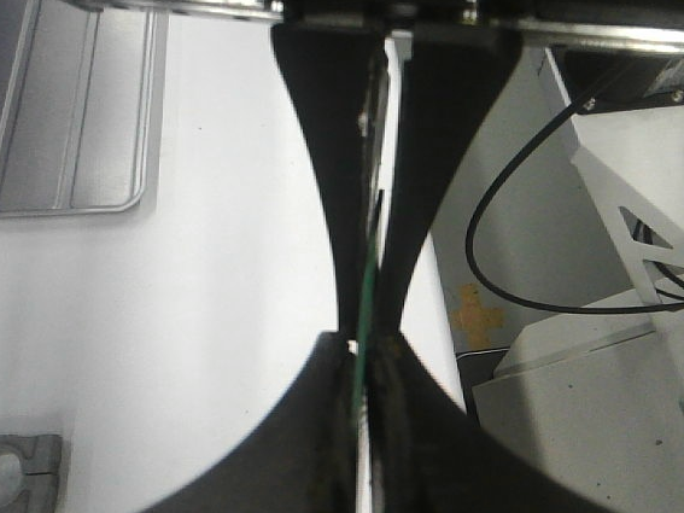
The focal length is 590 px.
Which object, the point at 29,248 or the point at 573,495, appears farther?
the point at 29,248

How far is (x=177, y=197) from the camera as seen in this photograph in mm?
387

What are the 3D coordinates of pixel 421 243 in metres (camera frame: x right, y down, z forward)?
(0.018, -0.003, 0.130)

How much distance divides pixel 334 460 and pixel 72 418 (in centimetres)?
29.1

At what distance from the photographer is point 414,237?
0.13 metres

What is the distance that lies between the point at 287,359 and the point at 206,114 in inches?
7.36

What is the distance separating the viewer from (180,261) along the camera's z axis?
14.45 inches

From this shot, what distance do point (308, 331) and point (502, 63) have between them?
260mm

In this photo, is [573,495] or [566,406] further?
[566,406]

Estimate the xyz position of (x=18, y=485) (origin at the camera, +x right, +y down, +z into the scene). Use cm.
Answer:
(-16.0, 11.3, 30.3)

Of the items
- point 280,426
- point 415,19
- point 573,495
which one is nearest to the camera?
point 573,495

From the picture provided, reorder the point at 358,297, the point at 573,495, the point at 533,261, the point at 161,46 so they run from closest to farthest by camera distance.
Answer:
1. the point at 573,495
2. the point at 358,297
3. the point at 161,46
4. the point at 533,261

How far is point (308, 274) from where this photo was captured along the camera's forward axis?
36.8cm

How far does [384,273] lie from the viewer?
0.13 metres

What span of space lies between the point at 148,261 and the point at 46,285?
0.06 meters

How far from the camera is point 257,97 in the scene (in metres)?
0.43

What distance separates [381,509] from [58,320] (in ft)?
1.02

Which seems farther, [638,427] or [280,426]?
[638,427]

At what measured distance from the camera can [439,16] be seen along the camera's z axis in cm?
10.7

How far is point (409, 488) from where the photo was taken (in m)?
0.07

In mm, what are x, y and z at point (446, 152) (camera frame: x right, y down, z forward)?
(21, -21, 120)

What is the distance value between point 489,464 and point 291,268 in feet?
0.99

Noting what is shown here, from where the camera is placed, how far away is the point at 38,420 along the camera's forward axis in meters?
0.32
